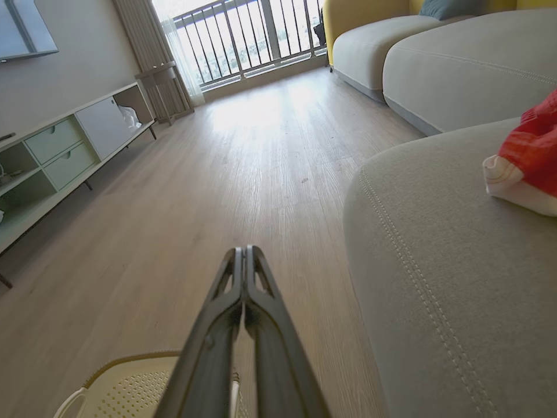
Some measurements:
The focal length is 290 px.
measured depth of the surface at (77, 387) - 0.64 meters
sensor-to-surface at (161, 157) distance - 2.05 meters
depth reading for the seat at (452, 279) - 0.26 meters
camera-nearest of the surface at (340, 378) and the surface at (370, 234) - The surface at (370, 234)
